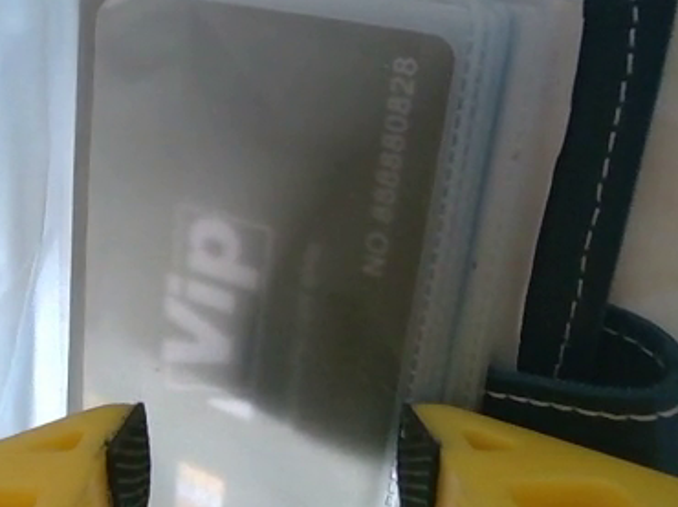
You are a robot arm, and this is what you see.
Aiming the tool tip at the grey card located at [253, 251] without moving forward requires 0 cm to the left and 2 cm up.
